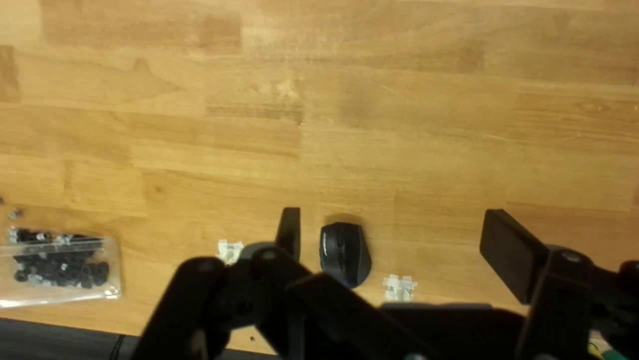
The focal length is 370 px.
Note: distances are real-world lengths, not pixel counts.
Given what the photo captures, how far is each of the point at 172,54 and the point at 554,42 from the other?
46.4 cm

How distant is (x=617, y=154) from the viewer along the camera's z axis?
448mm

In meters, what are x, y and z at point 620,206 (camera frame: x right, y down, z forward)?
(0.380, 0.031, 0.466)

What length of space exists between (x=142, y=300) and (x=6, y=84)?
0.37m

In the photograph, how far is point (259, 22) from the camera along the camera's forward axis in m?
0.45

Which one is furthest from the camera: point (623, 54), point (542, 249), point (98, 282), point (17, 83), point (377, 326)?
point (98, 282)

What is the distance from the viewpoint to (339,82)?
462mm

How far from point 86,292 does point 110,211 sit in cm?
14.7

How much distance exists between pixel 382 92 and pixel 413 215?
0.560ft

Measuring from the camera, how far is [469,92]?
17.61 inches

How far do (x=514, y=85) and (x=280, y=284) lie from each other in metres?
0.44

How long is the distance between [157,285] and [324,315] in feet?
1.91

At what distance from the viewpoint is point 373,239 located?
51.8cm

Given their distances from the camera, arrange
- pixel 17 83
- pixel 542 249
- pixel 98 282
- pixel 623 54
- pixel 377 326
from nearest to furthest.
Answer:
pixel 377 326
pixel 542 249
pixel 623 54
pixel 17 83
pixel 98 282

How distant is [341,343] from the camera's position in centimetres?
7.9

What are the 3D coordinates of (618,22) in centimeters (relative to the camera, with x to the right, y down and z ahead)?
(33.1, -17.7, 40.8)

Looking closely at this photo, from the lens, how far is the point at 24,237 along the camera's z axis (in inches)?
22.69

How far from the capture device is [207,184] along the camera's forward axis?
1.719 ft

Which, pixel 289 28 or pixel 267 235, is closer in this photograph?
pixel 289 28

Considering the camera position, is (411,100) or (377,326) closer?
(377,326)

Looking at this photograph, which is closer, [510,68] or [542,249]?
[542,249]

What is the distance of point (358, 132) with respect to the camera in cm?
47.8

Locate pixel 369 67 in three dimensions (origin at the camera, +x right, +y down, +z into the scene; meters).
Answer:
(0.060, -0.141, 0.453)
